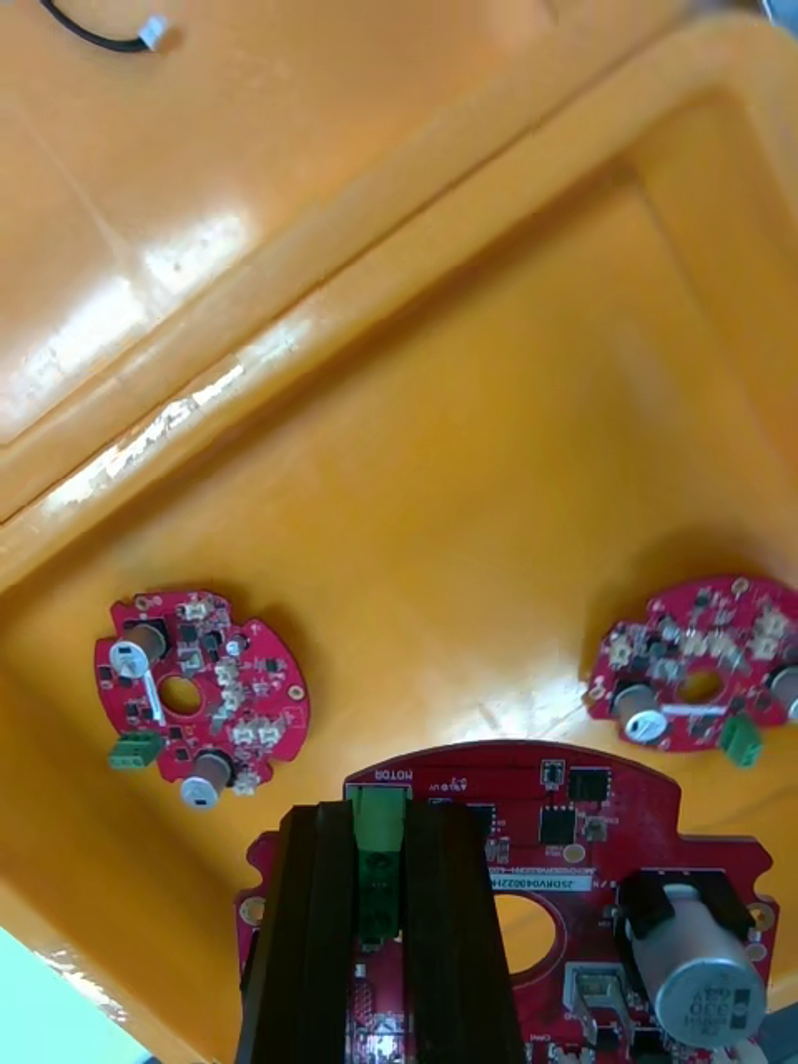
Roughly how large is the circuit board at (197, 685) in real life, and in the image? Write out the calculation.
True size ≈ 8.7 cm
Edge pixels: (115, 606), (272, 757)
Size in the image = √((272 - 115)² + (757 - 606)²) = 218 px
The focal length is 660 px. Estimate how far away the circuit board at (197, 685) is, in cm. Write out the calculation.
Depth = focal length × true size / size in the image = 660 × 8.7 / 218 = 26.3 cm
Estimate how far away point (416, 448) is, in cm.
24.0
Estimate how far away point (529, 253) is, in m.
0.219
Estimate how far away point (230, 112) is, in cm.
20.5
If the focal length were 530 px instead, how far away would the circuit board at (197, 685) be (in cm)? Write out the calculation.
Depth = focal length × true size / size in the image = 530 × 8.7 / 218 = 21.2 cm
